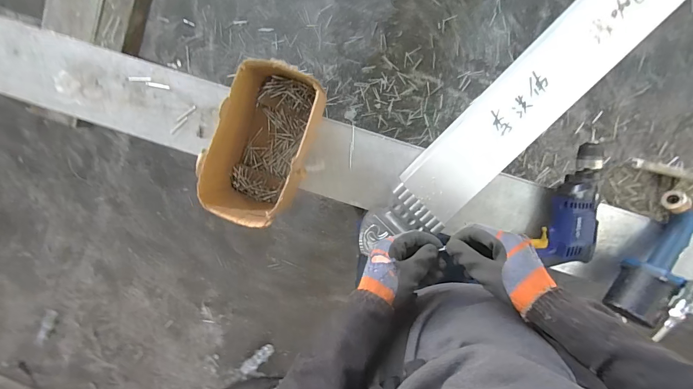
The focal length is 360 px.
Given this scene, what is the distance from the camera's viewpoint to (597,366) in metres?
0.375

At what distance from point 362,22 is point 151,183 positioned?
1008 millimetres

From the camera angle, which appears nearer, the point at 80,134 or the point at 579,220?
the point at 579,220

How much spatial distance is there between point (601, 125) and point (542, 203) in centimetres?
80.4

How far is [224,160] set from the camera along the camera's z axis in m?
0.618

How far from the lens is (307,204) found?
135.0 cm

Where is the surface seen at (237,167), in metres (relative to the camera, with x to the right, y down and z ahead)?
(-0.212, -0.052, 0.684)

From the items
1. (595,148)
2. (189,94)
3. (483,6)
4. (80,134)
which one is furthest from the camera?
(80,134)

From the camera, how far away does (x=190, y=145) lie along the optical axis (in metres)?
0.719

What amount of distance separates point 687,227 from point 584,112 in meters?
0.727

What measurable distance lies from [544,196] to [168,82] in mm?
758

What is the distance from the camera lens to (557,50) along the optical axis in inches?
21.55

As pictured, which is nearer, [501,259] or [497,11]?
[501,259]

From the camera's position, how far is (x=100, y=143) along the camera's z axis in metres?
1.354

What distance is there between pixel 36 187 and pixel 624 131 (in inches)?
88.26

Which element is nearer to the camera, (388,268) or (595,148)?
(388,268)

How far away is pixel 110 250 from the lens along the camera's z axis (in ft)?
4.674

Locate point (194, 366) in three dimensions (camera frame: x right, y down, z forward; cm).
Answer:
(-64.5, 73.0, 149.0)

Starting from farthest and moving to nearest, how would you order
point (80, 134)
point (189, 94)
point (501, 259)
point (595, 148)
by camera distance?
1. point (80, 134)
2. point (189, 94)
3. point (595, 148)
4. point (501, 259)

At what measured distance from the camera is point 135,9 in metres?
0.746

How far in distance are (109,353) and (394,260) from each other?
162.1cm

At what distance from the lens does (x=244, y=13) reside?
1277 millimetres

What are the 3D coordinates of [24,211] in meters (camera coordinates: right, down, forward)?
(-1.359, 0.074, 1.470)
